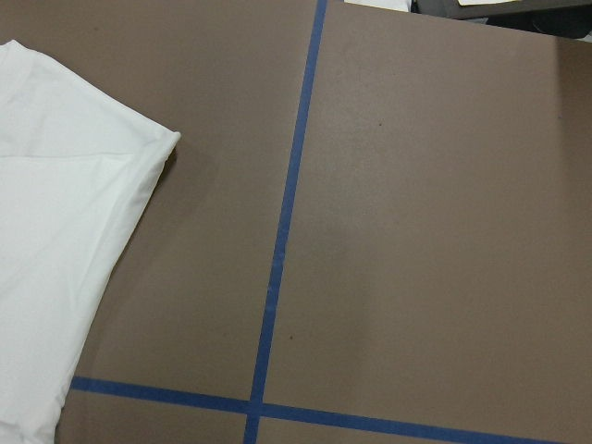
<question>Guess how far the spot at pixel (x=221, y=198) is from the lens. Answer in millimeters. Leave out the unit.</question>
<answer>382</answer>
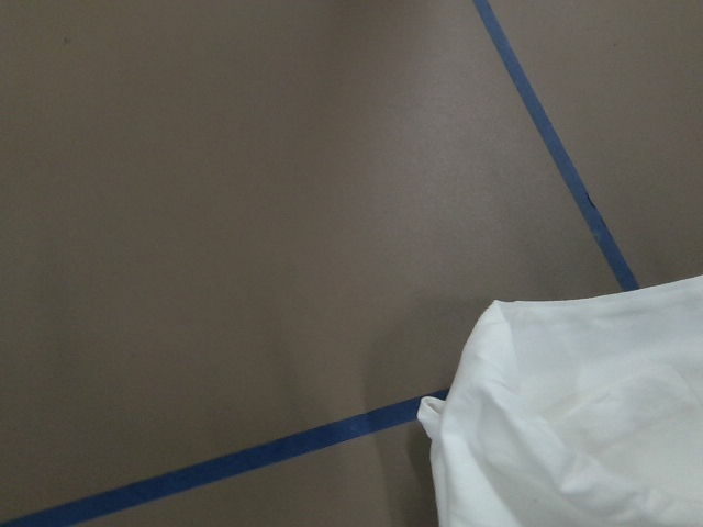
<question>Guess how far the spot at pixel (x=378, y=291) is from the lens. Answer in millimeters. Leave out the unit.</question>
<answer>275</answer>
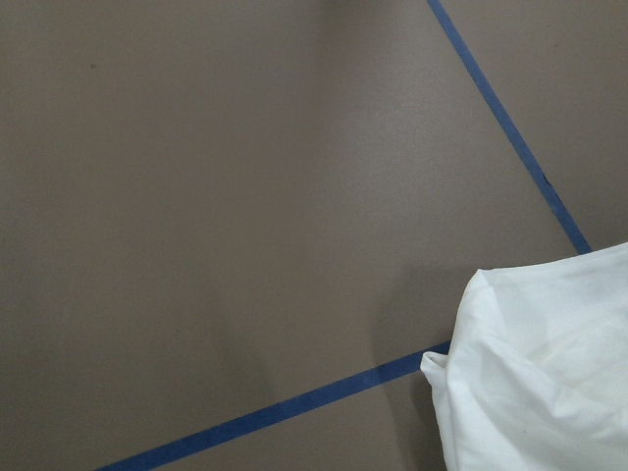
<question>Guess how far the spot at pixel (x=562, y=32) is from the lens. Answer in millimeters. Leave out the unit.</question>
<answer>365</answer>
